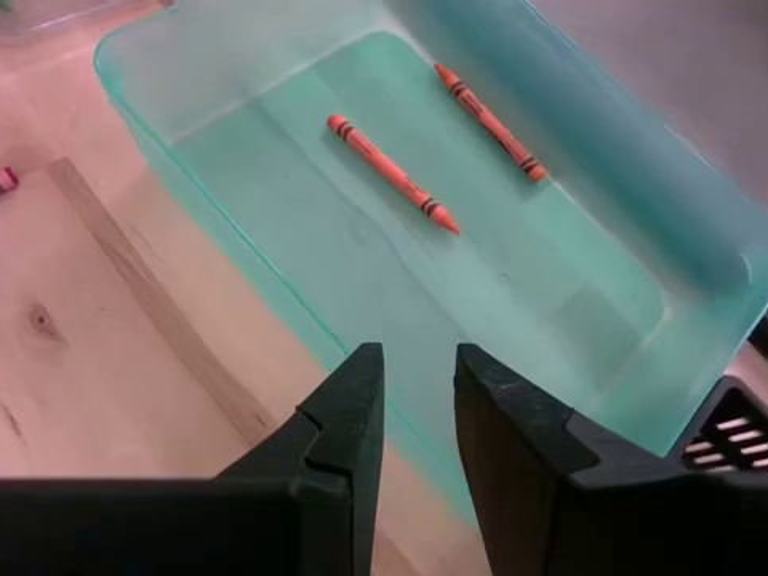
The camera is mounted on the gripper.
Distance between end-effector fingertips and the teal tray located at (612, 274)? (Unit: mm) Answer: 208 millimetres away.
displacement to the orange crayon located at (341, 127), fingertip origin, gripper axes
(Unit: mm) Answer: To get to the orange crayon located at (341, 127): 31 millimetres left, 37 millimetres up and 188 millimetres forward.
